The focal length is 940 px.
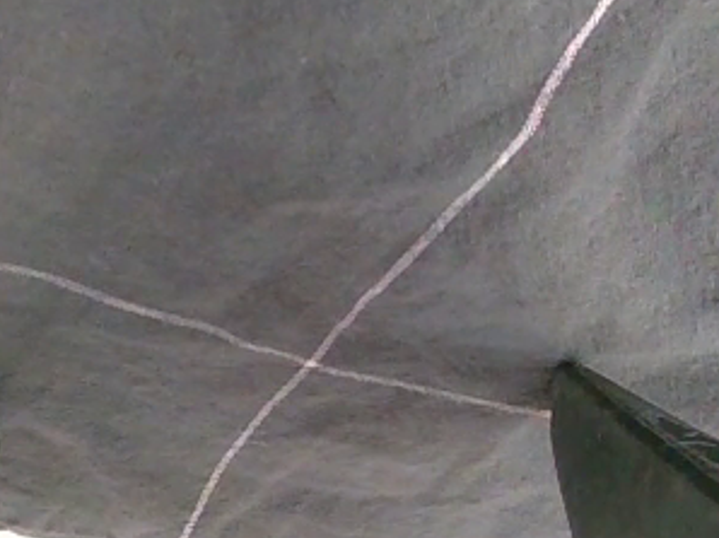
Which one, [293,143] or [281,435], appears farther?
[281,435]

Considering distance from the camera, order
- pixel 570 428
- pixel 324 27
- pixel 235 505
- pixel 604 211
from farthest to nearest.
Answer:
1. pixel 235 505
2. pixel 570 428
3. pixel 604 211
4. pixel 324 27

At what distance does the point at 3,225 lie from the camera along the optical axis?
0.118m

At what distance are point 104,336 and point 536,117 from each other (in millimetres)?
68

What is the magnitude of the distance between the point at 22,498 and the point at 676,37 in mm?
132

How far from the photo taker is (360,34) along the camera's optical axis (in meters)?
0.102

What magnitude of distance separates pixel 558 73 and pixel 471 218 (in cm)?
2.3

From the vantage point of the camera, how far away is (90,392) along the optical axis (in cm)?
14.5

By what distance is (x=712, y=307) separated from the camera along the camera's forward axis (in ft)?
0.447

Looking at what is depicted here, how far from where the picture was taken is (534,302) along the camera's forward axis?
0.440 feet

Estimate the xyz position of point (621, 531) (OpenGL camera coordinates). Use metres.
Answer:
(0.033, -0.033, -0.122)

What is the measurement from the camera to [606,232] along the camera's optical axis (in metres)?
0.125

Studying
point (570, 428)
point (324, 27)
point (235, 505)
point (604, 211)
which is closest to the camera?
point (324, 27)

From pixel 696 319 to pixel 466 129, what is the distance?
5.0 centimetres

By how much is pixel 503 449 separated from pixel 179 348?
0.192 feet

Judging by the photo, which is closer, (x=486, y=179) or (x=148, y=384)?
(x=486, y=179)

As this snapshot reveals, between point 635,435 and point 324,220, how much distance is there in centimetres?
4.7

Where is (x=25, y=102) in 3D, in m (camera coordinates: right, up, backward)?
(-0.038, 0.019, -0.104)

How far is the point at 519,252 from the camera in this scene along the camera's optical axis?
12.7cm

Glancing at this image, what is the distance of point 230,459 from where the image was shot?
0.526 ft

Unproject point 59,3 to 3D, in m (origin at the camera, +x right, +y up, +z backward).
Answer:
(-0.031, 0.028, -0.096)

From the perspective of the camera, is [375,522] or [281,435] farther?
[375,522]

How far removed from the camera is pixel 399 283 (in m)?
0.131
